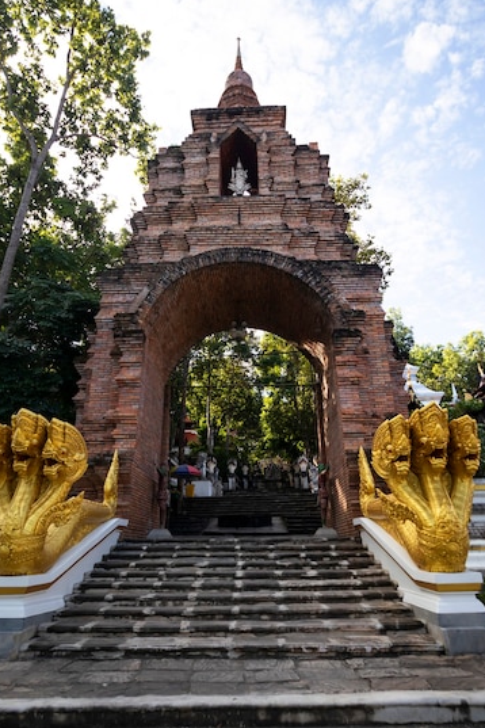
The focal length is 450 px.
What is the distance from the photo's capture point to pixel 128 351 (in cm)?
913

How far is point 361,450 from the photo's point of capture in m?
7.67

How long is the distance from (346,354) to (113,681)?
683 centimetres

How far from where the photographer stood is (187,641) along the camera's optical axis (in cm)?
445

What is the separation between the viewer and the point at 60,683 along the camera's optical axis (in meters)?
3.61

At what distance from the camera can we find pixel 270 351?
25.8 metres

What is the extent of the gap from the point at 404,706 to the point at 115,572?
4299 mm

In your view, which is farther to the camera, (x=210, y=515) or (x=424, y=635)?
(x=210, y=515)

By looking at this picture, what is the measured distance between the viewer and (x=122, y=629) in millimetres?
4764

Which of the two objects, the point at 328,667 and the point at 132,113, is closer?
the point at 328,667

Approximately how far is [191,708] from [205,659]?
3.69 ft

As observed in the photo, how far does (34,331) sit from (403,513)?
9430 millimetres

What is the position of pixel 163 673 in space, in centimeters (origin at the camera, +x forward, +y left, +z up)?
(383, 68, -265)

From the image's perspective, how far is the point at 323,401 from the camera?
11192 millimetres

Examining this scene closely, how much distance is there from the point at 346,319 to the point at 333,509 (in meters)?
3.89

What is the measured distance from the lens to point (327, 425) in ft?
34.3

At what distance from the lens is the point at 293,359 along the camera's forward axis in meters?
25.2

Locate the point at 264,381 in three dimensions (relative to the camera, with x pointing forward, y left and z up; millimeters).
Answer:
(24080, -1190, -935)

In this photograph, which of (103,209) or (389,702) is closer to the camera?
(389,702)

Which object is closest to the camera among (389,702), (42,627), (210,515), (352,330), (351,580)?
(389,702)

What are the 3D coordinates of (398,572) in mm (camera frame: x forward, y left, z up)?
(5675, -1965, -2619)

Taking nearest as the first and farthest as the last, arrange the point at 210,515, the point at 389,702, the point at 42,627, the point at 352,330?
the point at 389,702 < the point at 42,627 < the point at 352,330 < the point at 210,515

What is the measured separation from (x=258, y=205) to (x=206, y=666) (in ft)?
31.8
